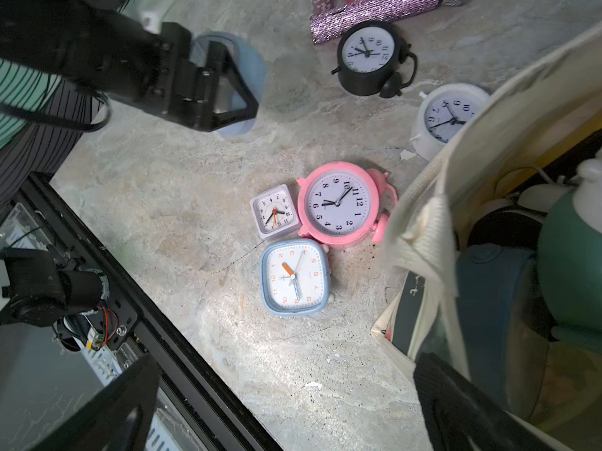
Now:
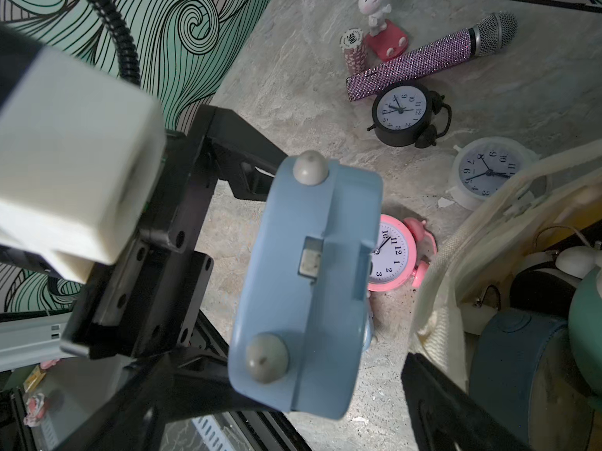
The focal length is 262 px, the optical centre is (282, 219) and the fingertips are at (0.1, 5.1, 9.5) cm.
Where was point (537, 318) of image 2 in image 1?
[507, 249]
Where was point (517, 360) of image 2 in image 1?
[492, 290]
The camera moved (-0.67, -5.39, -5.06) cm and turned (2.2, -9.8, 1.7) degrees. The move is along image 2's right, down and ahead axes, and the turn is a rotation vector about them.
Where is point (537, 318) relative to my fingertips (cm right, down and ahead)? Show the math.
In image 1: (507, 249)
Lens distortion: small
Without the rotation = (507, 249) rotated by (-2.2, 9.8, -1.7) degrees = (602, 257)
Disparity in x = 602 - 537 = 65 px
Pixels from centre = 602 - 282 = 320 px
Depth = (focal length · move right - pixels from centre · move ahead) / disparity = (262 · (-0.67) - 320 · (-5.06)) / 65 = (-175.54 - (-1619.2)) / 65 = 1443.66 / 65 = 22.2 cm
Right of the camera ≈ 21.7 cm
Down from the camera ≈ 7.8 cm
From the fingertips = (right, down, depth) - fingertips = (21.7, 7.8, 22.2) - (0.1, 5.1, 9.5) = (21.6, 2.7, 12.7) cm
Would closing now pinch that exact spot? no
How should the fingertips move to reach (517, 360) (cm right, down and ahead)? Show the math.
In image 1: (492, 290)
Lens distortion: small
Without the rotation = (492, 290) rotated by (-2.2, 9.8, -1.7) degrees = (585, 307)
Disparity in x = 585 - 517 = 68 px
Pixels from centre = 585 - 282 = 303 px
Depth = (focal length · move right - pixels from centre · move ahead) / disparity = (262 · (-0.67) - 303 · (-5.06)) / 68 = (-175.54 - (-1533.18)) / 68 = 1357.64 / 68 = 20.0 cm
Right of the camera ≈ 18.0 cm
Down from the camera ≈ 10.2 cm
From the fingertips = (right, down, depth) - fingertips = (18.0, 10.2, 20.0) - (0.1, 5.1, 9.5) = (17.9, 5.1, 10.5) cm
Would closing now pinch that exact spot? no
